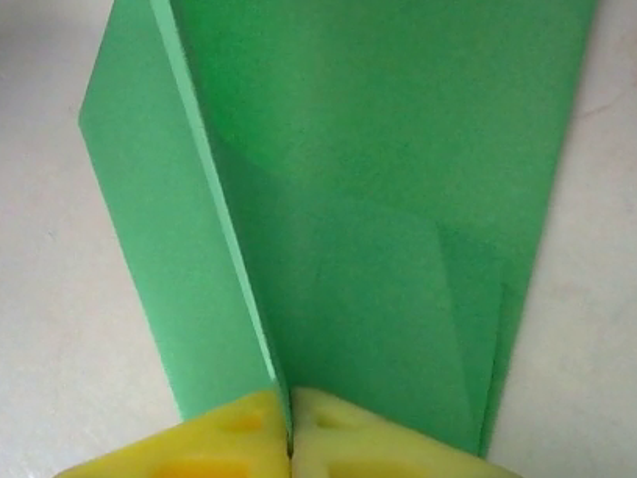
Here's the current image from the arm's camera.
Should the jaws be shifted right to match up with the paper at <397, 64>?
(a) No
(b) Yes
b
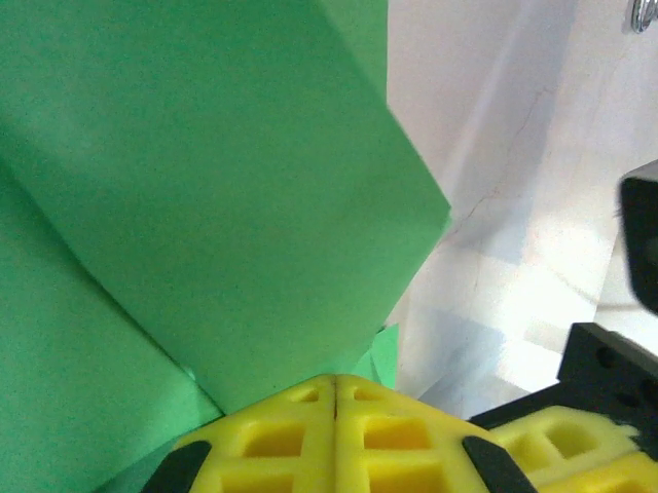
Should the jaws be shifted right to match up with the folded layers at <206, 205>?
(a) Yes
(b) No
b
